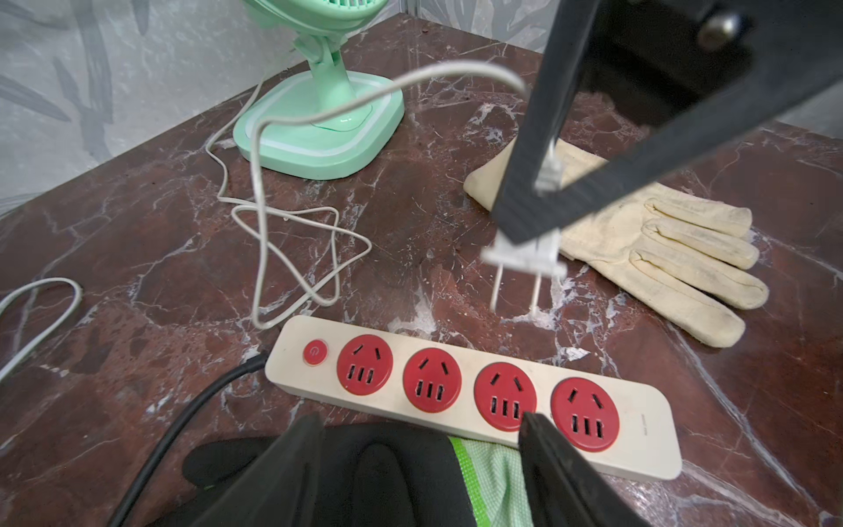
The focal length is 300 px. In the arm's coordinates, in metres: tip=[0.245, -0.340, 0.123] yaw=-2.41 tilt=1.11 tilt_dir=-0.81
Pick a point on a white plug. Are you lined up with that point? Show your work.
White plug: pixel (525, 258)
Spot straight below the gripper: (428, 459)
Error right in the picture ≈ 0.036 m
Error up in the picture ≈ 0.042 m
Picture right, in the arm's axes = (cos(yaw), sin(yaw)) = (cos(-2.41), sin(-2.41)) = (-0.744, -0.668)
Picture up, in the arm's axes = (-sin(yaw), cos(yaw)) = (0.668, -0.744)
Move = error right · picture right + error up · picture up = 0.036 · (-0.744, -0.668) + 0.042 · (0.668, -0.744) = (0.001, -0.055) m
New position = tip + move = (0.245, -0.340) + (0.001, -0.055) = (0.246, -0.395) m
Distance to move = √(0.001² + (-0.055)²) = 0.055 m
Lined up (within 0.02 m)? 0.055 ≥ 0.02, so no
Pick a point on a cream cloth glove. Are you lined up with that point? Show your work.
Cream cloth glove: pixel (661, 255)
Spot straight below the gripper: (428, 459)
Error right in the picture ≈ 0.196 m
Error up in the picture ≈ 0.133 m
Picture right, in the arm's axes = (cos(yaw), sin(yaw)) = (cos(-2.41), sin(-2.41)) = (-0.744, -0.668)
Picture up, in the arm's axes = (-sin(yaw), cos(yaw)) = (0.668, -0.744)
Move = error right · picture right + error up · picture up = 0.196 · (-0.744, -0.668) + 0.133 · (0.668, -0.744) = (-0.057, -0.230) m
New position = tip + move = (0.245, -0.340) + (-0.057, -0.230) = (0.188, -0.570) m
Distance to move = √((-0.057)² + (-0.230)²) = 0.237 m
Lined up (within 0.02 m)? 0.237 ≥ 0.02, so no
